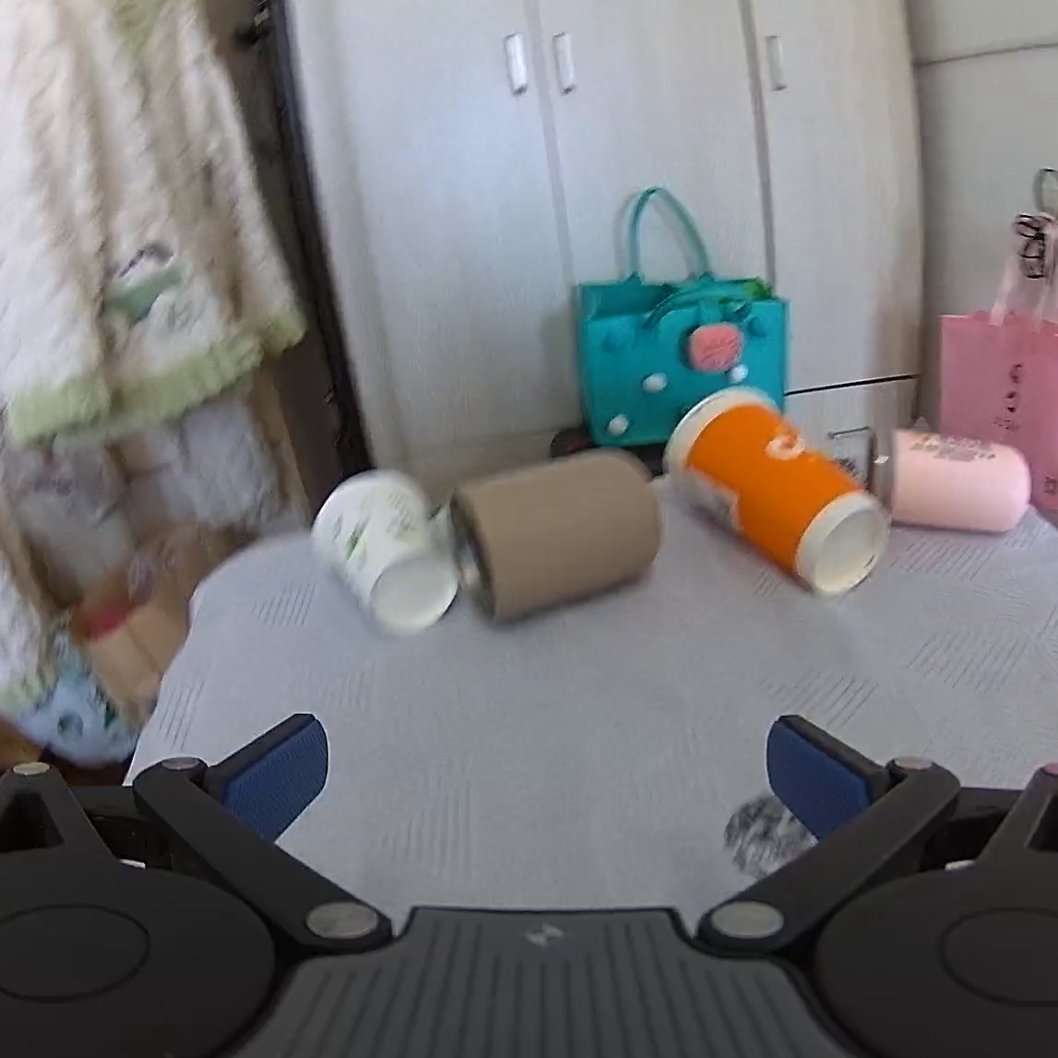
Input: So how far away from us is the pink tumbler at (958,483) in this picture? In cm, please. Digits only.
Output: 37.8
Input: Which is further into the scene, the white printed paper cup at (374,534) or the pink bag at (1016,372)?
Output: pink bag
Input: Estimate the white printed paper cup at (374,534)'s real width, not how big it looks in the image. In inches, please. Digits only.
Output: 2.3
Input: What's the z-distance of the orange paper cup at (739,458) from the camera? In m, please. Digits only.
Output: 0.390
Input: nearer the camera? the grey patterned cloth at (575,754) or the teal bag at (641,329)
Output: grey patterned cloth
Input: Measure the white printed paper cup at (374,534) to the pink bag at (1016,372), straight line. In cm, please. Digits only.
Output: 95.4
